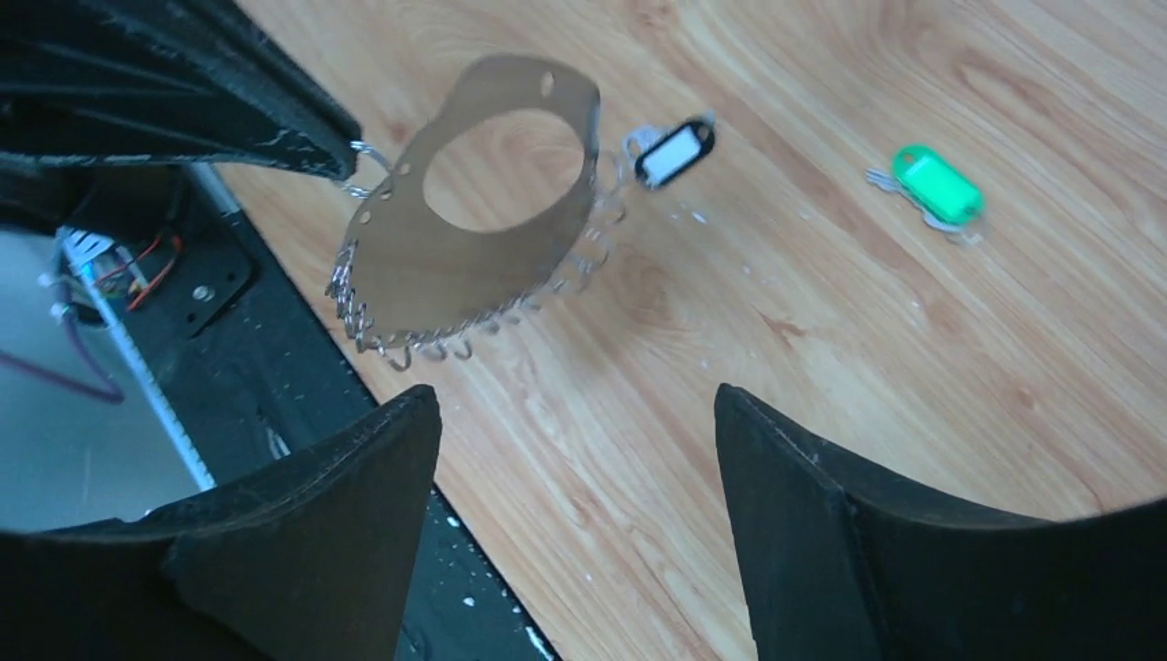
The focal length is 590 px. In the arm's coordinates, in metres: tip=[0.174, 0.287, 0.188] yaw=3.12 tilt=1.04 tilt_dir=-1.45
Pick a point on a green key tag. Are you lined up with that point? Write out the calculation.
Green key tag: at (936, 186)
Spot straight below the gripper: (644, 407)
Offset right in the picture ≈ 0.147 m
Offset up in the picture ≈ 0.106 m
Picture right, in the arm's axes = (cos(yaw), sin(yaw)) = (cos(3.12), sin(3.12)) = (-1.000, 0.022)
Picture up, in the arm's axes = (-sin(yaw), cos(yaw)) = (-0.022, -1.000)
Move = offset right × picture right + offset up × picture up = 0.147 × (-1.000, 0.022) + 0.106 × (-0.022, -1.000) = (-0.149, -0.103) m
Target = tip + move = (0.174, 0.287) + (-0.149, -0.103) = (0.025, 0.184) m
Length of the move = √((-0.149)² + (-0.103)²) = 0.181 m
Lined up (within 0.02 m)? 0.181 ≥ 0.02, so no
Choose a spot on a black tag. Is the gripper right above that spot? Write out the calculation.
Black tag: at (670, 152)
Spot straight below the gripper: (644, 407)
Offset right in the picture ≈ 0.018 m
Offset up in the picture ≈ 0.139 m
Picture right, in the arm's axes = (cos(yaw), sin(yaw)) = (cos(3.12), sin(3.12)) = (-1.000, 0.022)
Picture up, in the arm's axes = (-sin(yaw), cos(yaw)) = (-0.022, -1.000)
Move = offset right × picture right + offset up × picture up = 0.018 × (-1.000, 0.022) + 0.139 × (-0.022, -1.000) = (-0.021, -0.139) m
Target = tip + move = (0.174, 0.287) + (-0.021, -0.139) = (0.153, 0.148) m
Length of the move = √((-0.021)² + (-0.139)²) = 0.141 m
Lined up (within 0.02 m)? 0.141 ≥ 0.02, so no
